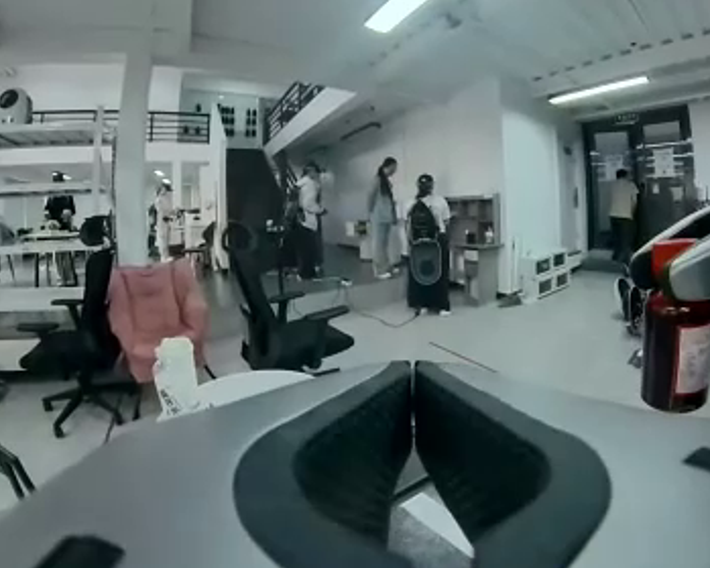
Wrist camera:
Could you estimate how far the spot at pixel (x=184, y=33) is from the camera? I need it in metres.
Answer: 1.924
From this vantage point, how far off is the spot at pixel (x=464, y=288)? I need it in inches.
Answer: 143.0
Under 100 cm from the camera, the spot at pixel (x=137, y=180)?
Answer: no
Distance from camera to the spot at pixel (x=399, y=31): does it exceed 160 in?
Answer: no
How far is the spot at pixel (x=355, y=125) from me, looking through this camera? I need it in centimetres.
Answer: 458.1
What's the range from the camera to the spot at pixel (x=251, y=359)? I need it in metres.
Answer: 1.689
